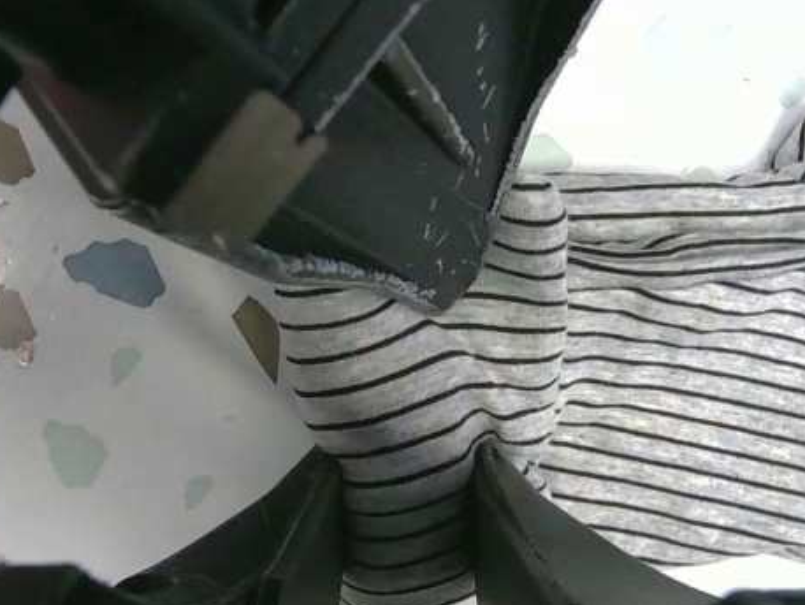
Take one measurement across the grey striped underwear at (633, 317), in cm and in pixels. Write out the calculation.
Physical size: about 9.5 cm
Opposite edges: (596, 174), (699, 562)
Size in pixels = sqrt((699 - 596)^2 + (562 - 174)^2) = 401 px
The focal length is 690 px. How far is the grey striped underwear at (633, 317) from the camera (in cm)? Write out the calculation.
Distance = focal length * physical size / size in pixels = 690 * 9.5 / 401 = 16.3 cm
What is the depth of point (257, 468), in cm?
15.2
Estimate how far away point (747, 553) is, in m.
0.17
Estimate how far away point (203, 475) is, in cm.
14.9
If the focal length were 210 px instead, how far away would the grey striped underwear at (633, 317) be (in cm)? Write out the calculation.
Distance = focal length * physical size / size in pixels = 210 * 9.5 / 401 = 5.0 cm
